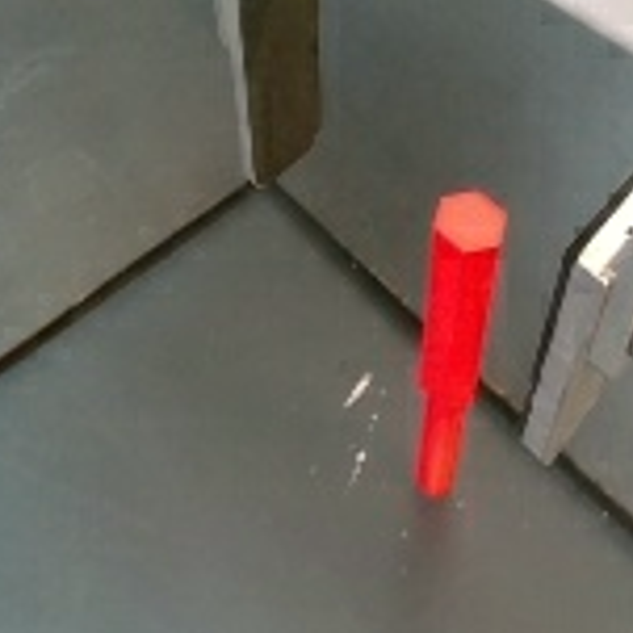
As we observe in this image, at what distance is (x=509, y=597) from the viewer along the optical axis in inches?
9.38

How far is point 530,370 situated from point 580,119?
3.22 inches

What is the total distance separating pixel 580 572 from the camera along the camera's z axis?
0.24 metres

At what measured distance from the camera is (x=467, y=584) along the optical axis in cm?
24.2

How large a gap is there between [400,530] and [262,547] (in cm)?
5.5

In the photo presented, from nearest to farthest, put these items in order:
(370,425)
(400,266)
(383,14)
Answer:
(370,425), (400,266), (383,14)

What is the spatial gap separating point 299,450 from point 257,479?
20 millimetres

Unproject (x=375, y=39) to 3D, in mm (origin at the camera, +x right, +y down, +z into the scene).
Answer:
(30, -104, 339)

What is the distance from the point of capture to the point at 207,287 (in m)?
0.34

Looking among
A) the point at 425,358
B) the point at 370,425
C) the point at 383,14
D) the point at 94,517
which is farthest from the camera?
the point at 383,14

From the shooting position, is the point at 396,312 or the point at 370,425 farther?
the point at 396,312

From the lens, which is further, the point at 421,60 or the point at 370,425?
the point at 421,60

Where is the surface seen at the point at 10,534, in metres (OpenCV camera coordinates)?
(-0.121, 0.065, 0.262)

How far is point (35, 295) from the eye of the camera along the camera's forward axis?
1.032 ft

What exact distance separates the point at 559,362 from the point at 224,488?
0.18 meters

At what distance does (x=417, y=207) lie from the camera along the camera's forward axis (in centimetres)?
31.4

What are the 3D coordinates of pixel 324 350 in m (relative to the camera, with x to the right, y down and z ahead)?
(0.004, 0.012, 0.310)

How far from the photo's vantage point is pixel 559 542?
250 millimetres

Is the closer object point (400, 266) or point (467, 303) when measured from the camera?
point (467, 303)

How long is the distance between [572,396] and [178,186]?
0.877ft

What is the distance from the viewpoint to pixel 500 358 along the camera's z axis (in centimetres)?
28.1

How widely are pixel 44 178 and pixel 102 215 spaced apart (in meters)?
0.03

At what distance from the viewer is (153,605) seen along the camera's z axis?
24.3 centimetres
